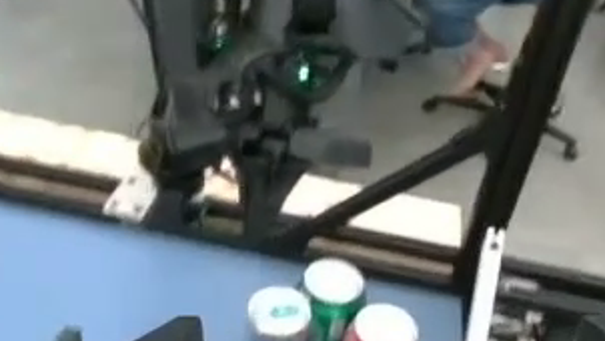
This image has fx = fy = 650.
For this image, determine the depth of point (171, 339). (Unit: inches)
4 inches.
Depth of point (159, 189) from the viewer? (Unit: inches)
33 inches.
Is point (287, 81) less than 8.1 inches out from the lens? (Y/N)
N.
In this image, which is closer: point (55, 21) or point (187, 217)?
Point (187, 217).
